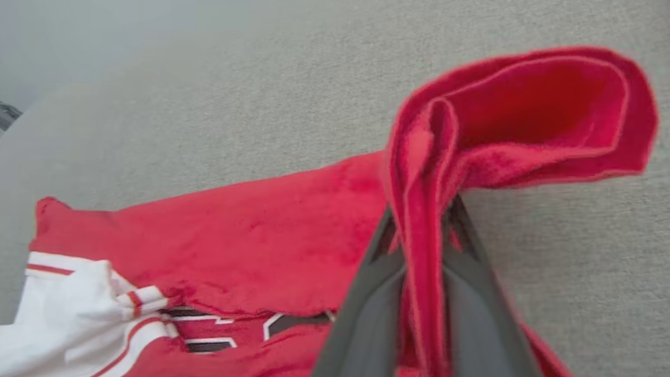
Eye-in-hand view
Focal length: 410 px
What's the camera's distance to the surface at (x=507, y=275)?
approx. 17.4 cm

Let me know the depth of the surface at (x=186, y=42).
approx. 47.6 cm

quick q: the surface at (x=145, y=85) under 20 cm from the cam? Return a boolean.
false

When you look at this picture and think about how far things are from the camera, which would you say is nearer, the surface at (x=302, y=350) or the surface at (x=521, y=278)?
the surface at (x=521, y=278)

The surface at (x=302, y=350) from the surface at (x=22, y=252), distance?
approx. 31.1 cm

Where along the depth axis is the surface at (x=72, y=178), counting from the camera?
approx. 41.2 cm

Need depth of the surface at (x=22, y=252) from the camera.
approx. 38.7 cm

